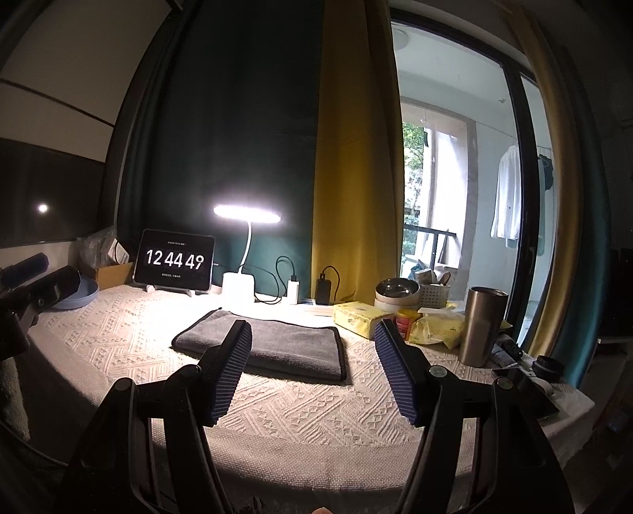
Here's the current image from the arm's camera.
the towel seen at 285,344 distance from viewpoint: 434 millimeters
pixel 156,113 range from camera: 621 millimeters
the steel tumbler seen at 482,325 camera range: 359 millimeters
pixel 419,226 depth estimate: 2432 millimeters
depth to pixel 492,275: 2041 millimeters
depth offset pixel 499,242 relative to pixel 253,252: 1261 millimeters
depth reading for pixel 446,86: 1745 millimeters
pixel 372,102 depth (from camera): 592 millimeters
